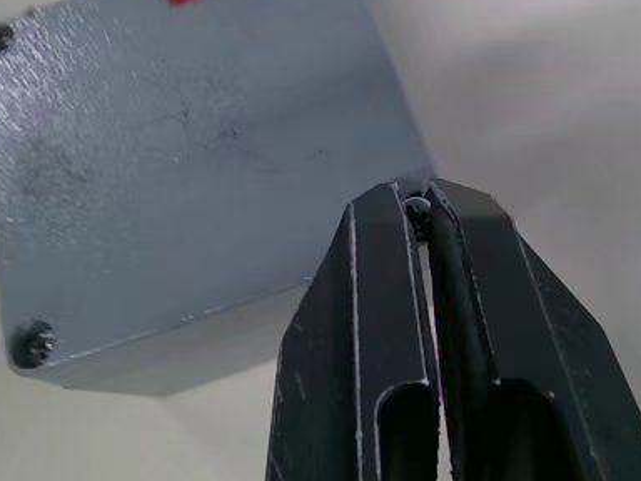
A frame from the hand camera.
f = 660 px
depth from camera for the lid at 181,134 4.8 in
How far from the camera would you say the spot at pixel 416,167 is? 4.4 in
Give me the range from the camera to the spot at pixel 585,142. 6.6 in
The spot at pixel 227,239 closer than the spot at pixel 404,258? Write 1 for yes and 0 for no. 0
How far away from the viewer does the spot at pixel 573,17 sit? 7.1 in
Give me the range from the camera to the spot at pixel 42,232. 4.7 in
